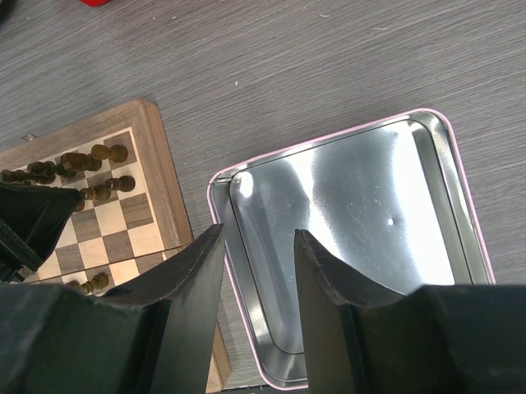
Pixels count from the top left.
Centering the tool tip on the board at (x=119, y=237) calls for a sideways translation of 5 inches to the left.
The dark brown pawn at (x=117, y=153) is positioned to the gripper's left.
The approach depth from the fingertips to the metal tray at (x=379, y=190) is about 4 inches.
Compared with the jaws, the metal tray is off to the right.
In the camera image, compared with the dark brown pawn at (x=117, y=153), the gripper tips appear lower.
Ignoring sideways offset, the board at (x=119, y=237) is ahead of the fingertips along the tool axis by 3 inches.
